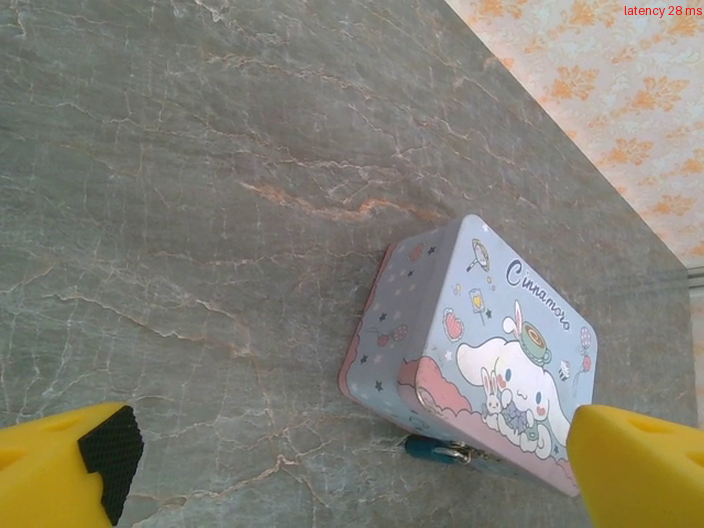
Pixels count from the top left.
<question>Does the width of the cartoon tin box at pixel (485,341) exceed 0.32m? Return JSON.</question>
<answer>{"result": false}</answer>
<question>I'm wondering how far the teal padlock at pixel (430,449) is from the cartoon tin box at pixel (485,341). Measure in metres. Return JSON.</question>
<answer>{"result_m": 0.087}</answer>
